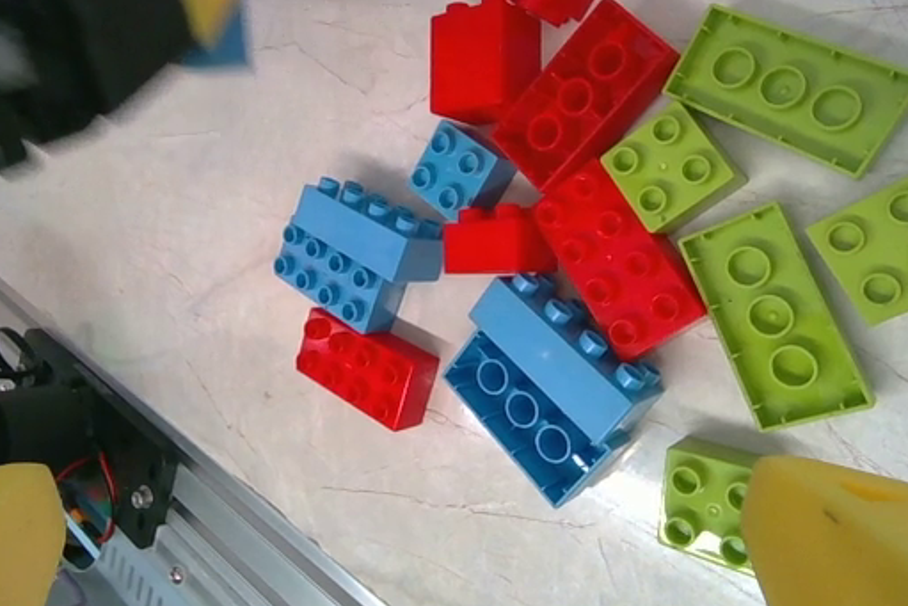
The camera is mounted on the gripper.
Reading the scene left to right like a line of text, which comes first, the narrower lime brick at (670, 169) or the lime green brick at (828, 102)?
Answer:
The narrower lime brick
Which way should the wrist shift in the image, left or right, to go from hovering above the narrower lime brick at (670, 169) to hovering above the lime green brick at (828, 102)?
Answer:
Right
